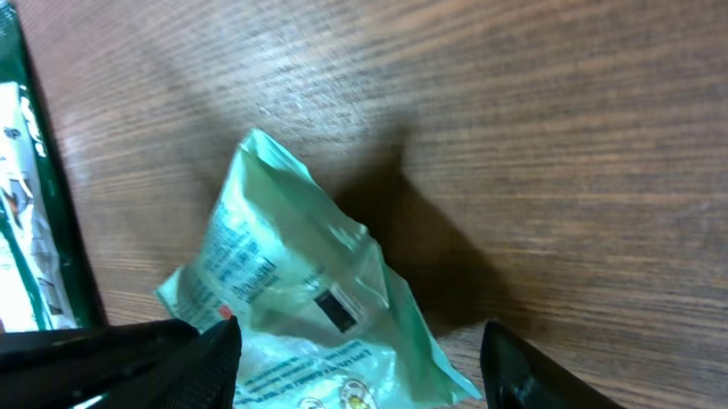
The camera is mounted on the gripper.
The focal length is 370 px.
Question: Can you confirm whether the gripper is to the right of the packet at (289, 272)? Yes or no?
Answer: yes

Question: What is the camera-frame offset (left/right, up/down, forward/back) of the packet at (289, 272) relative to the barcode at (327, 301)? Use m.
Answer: left: 0.009 m / up: 0.007 m / forward: 0.001 m

